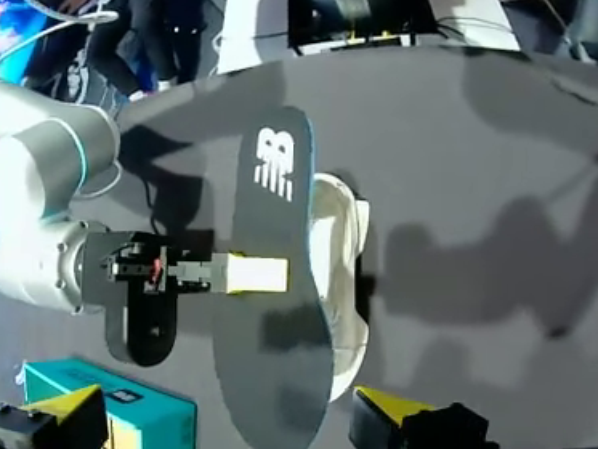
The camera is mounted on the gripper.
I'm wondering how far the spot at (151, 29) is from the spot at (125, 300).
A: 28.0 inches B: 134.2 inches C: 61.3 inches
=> C
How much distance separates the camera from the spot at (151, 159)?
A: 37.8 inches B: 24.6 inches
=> B
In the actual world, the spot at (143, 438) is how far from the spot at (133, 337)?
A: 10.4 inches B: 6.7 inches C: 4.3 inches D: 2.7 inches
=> A
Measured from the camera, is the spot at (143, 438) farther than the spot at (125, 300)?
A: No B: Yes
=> B
